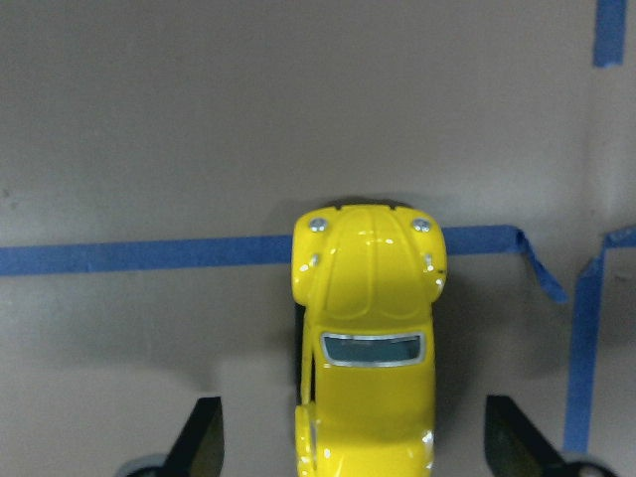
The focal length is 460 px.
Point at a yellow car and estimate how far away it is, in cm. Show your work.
Position in the image: (370, 262)
Endpoints: (302, 340), (432, 340)
Size in pixels = 432 - 302 = 130 px
Actual size ≈ 4.1 cm
Distance from the camera = focal length · actual size / size in pixels = 460 · 4.1 / 130 = 14.5 cm
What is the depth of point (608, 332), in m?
0.174
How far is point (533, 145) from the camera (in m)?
0.159
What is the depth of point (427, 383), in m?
0.137
